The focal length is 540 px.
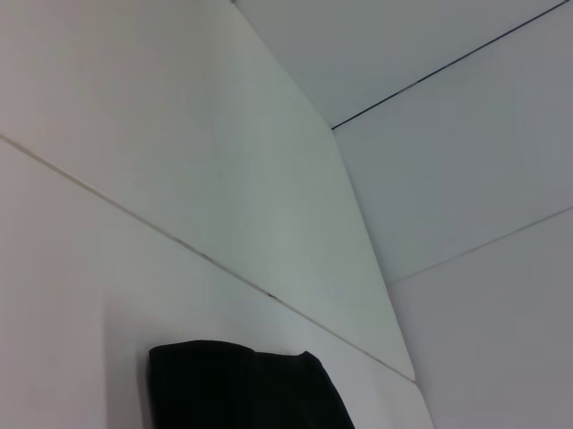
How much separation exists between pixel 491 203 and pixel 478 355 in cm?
25.8

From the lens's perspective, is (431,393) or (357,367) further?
(431,393)

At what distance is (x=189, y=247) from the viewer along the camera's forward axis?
1.442ft

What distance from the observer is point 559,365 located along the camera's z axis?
31.52 inches

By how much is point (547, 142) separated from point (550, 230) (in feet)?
0.507

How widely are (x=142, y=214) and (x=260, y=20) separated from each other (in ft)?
2.018

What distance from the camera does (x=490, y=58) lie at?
1.029m

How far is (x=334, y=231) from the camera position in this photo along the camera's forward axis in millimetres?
848

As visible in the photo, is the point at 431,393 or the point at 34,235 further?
the point at 431,393

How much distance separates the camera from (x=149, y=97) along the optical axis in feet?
1.618

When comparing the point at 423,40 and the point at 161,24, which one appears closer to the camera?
the point at 161,24

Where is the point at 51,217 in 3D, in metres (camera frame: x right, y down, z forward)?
(-0.132, 0.000, 0.318)

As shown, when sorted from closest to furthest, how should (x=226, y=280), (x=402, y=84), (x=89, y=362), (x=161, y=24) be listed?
(x=89, y=362) → (x=226, y=280) → (x=161, y=24) → (x=402, y=84)

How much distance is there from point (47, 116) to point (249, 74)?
0.481 metres

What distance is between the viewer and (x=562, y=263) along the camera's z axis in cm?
84.8

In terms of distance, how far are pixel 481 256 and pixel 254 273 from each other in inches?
21.00

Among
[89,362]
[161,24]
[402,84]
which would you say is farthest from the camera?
[402,84]

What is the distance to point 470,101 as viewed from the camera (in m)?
1.025

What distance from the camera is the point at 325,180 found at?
0.931 metres

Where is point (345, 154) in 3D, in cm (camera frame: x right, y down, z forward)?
(13.5, -13.3, 113.9)

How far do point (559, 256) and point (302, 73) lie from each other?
0.542m

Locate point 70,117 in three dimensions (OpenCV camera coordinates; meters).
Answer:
(-0.143, -0.069, 0.376)

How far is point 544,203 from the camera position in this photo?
35.13 inches
